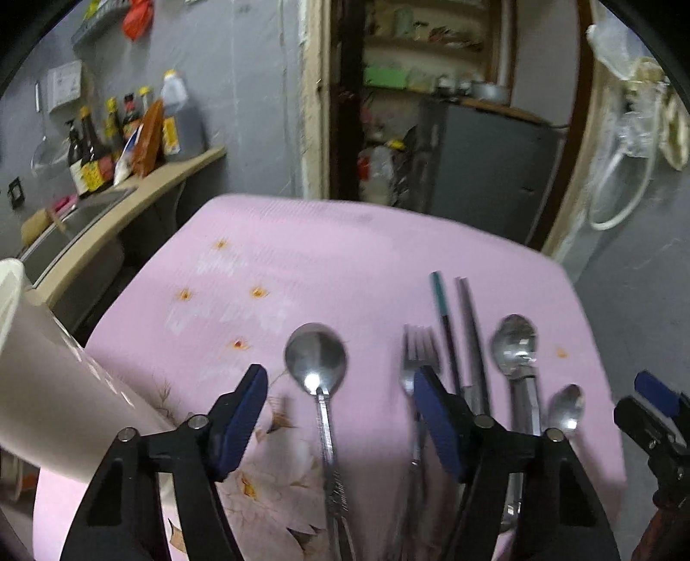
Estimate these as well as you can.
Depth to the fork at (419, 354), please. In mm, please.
169mm.
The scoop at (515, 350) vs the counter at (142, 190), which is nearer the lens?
The scoop.
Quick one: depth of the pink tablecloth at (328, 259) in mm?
226mm.
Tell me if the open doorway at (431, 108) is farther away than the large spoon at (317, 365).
Yes.
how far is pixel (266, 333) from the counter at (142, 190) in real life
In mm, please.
465mm.
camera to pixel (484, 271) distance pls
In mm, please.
229mm.
